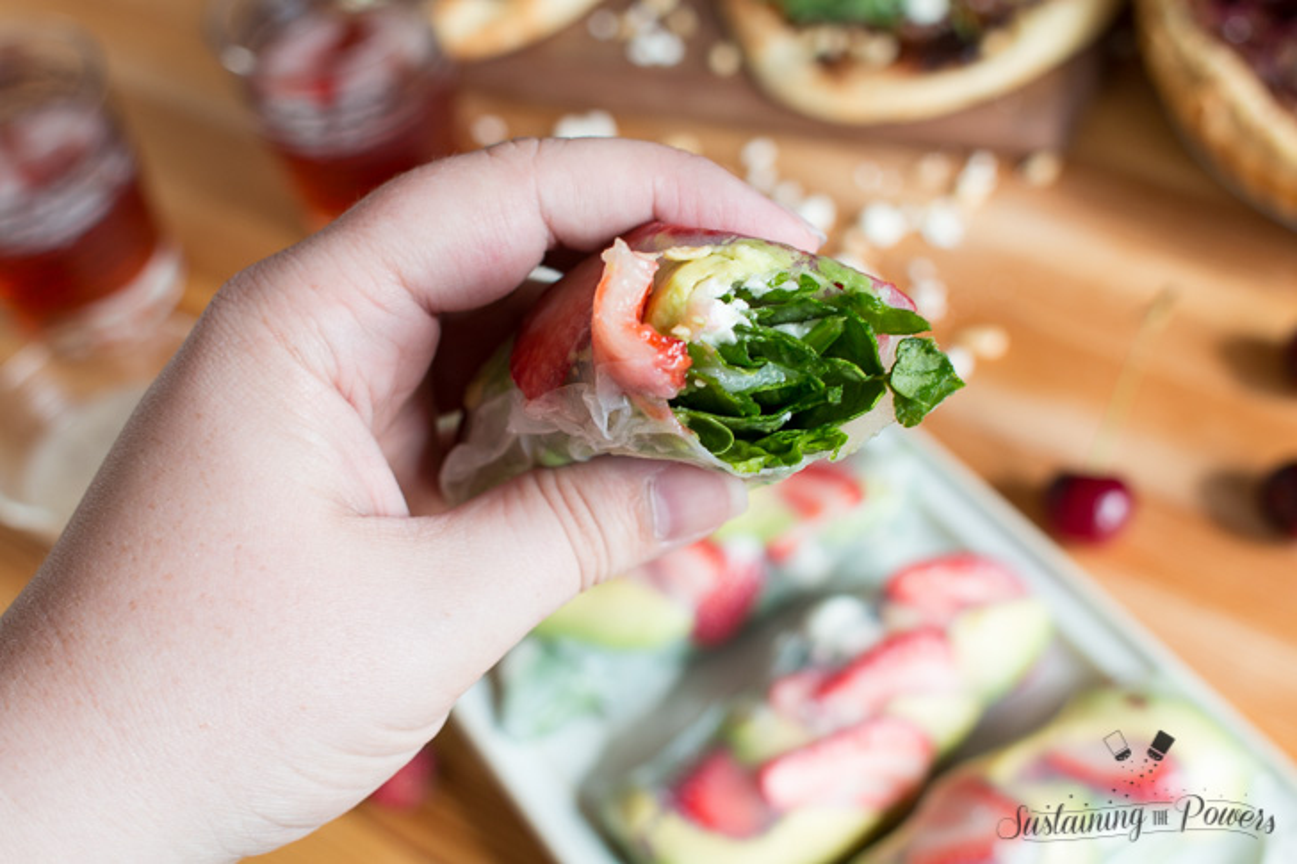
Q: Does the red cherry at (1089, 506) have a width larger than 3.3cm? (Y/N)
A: N
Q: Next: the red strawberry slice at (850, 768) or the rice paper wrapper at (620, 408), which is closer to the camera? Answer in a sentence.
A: The nearer one is the rice paper wrapper.
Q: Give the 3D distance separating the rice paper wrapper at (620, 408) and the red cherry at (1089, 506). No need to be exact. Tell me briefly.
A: roughly 18cm
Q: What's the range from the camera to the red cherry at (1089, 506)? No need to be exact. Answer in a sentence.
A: The red cherry at (1089, 506) sits about 43cm away.
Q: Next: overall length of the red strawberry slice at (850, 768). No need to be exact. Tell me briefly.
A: Best guess, 4cm.
